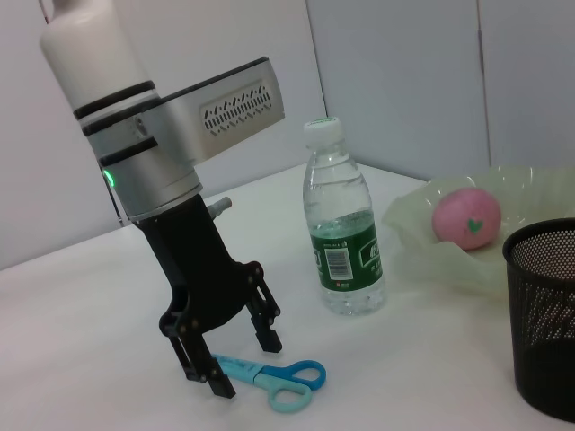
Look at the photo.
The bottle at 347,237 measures 5.9 centimetres across.
